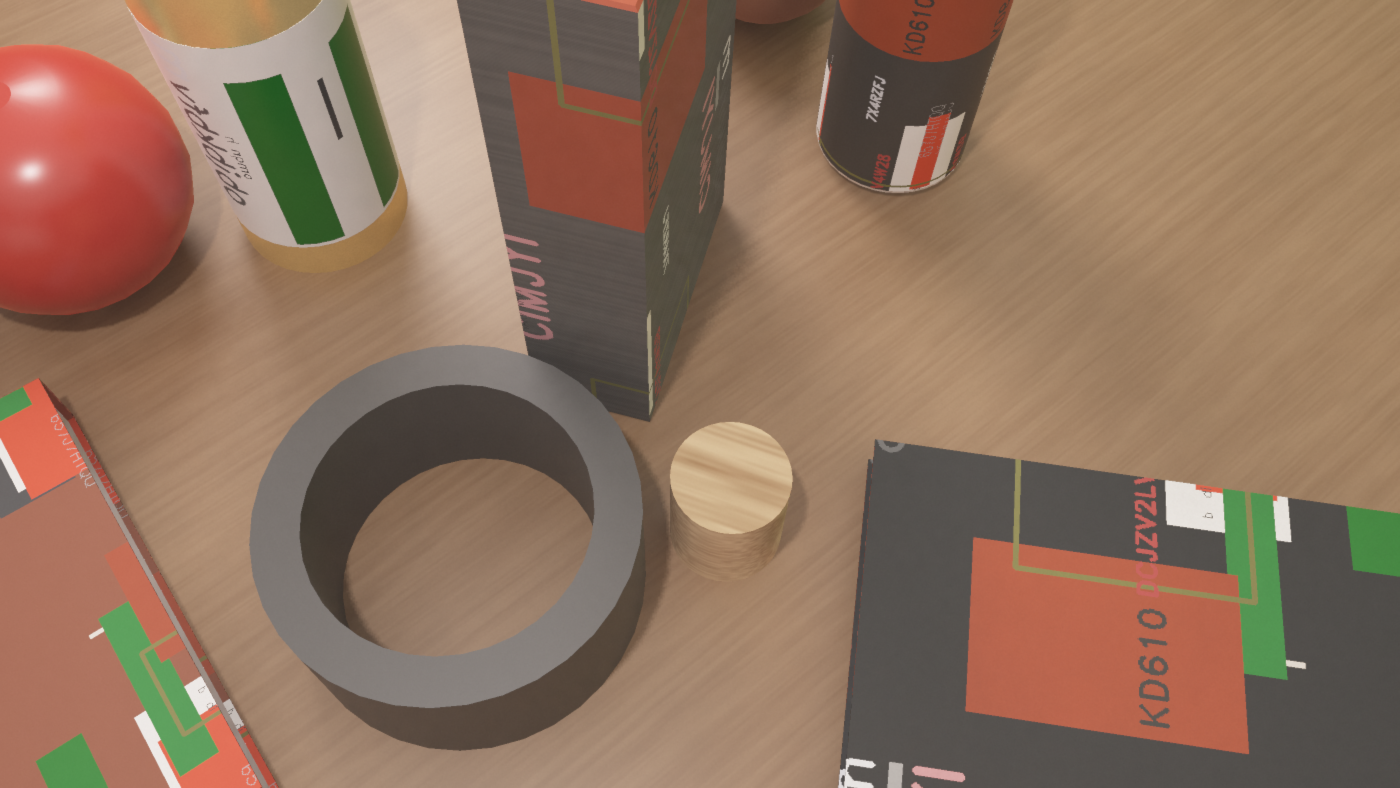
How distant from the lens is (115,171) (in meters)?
0.354

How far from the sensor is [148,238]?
14.53 inches

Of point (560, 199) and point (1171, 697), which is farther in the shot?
point (1171, 697)

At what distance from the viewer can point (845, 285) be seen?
413 millimetres

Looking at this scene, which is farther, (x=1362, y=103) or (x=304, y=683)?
(x=1362, y=103)

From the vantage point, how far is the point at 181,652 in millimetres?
324

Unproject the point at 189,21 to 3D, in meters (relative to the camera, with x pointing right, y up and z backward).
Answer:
(-0.129, 0.094, -0.310)

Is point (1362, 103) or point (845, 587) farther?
point (1362, 103)

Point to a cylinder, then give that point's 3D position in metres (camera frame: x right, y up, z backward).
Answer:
(728, 500), at (0.008, -0.029, -0.334)

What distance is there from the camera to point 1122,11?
0.475 metres

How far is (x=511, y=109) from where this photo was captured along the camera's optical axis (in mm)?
269

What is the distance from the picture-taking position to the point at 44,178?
0.343 m

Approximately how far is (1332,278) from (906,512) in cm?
18.2

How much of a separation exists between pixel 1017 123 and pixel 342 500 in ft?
0.890

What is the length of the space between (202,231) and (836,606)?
24.6cm

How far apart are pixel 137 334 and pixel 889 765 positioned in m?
0.270

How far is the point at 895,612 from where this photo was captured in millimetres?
344

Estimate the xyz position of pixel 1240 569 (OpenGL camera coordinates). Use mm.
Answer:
(155, -50, -352)
